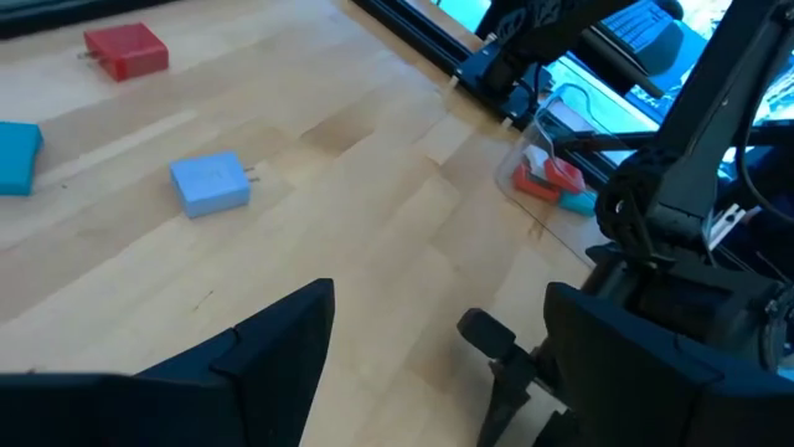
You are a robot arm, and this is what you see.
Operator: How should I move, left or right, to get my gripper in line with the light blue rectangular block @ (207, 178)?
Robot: Left.
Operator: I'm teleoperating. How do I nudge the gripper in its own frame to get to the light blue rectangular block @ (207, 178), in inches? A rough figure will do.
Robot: 7 inches left, then 1 inch down, then 10 inches forward.
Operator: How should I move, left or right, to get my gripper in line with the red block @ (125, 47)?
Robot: Left.
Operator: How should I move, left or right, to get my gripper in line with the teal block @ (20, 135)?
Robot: Left.
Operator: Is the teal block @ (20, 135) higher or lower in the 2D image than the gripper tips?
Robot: The teal block @ (20, 135) is higher in the 2D image.
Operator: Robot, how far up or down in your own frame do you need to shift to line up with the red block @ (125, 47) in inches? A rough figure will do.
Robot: 3 inches up.
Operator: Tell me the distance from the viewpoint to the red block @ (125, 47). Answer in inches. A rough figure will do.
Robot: About 15 inches.
